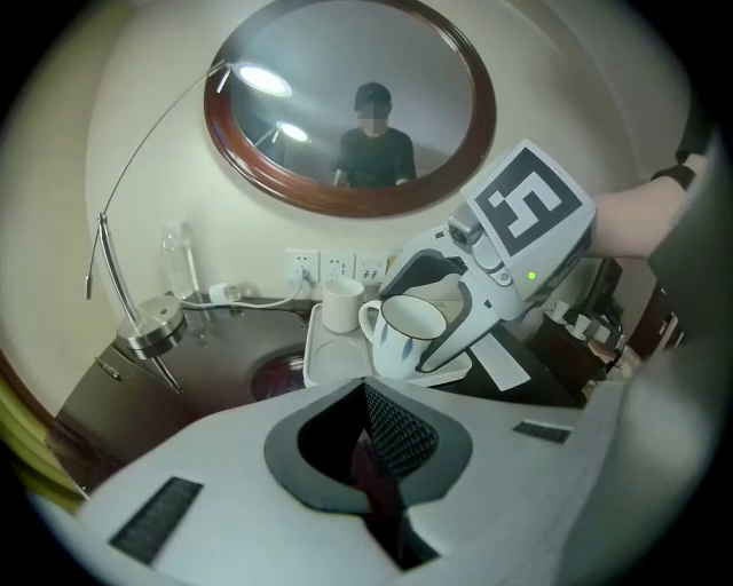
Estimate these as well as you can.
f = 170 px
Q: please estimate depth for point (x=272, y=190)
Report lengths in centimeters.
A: 34.2
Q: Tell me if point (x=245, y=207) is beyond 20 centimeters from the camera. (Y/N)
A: Y
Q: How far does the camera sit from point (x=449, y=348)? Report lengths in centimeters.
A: 13.5
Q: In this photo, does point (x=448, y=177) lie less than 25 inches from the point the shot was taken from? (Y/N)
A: Y
